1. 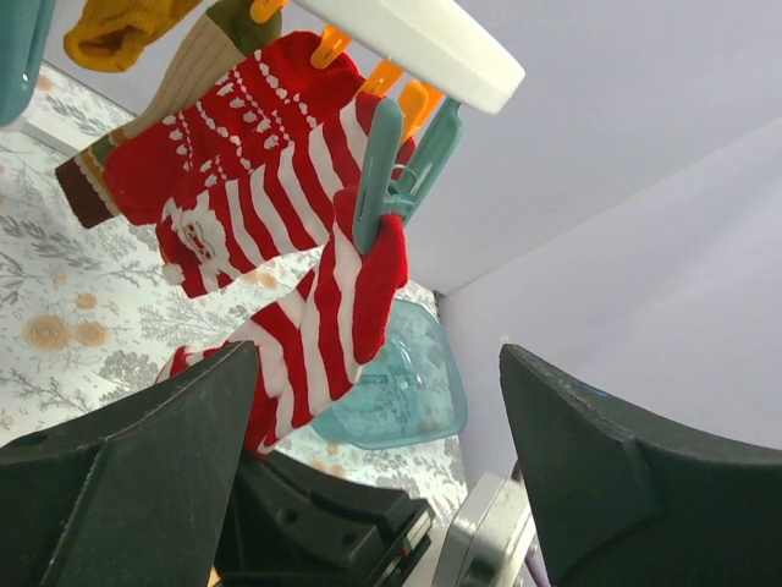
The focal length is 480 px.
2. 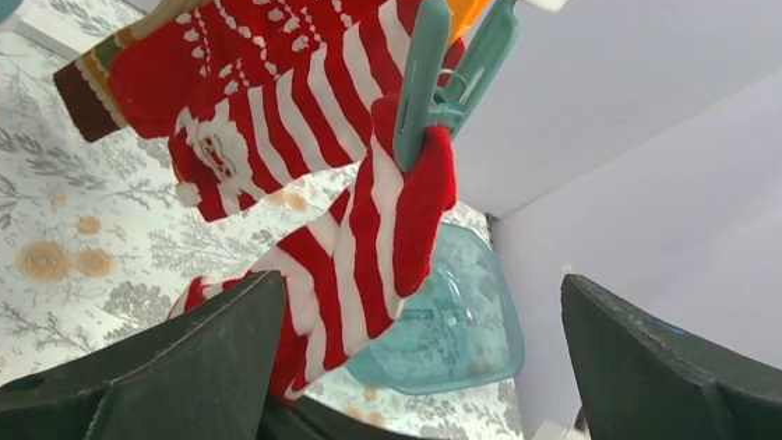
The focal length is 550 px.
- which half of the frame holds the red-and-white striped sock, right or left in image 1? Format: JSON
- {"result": "left"}
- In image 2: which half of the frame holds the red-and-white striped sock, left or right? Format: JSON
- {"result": "left"}
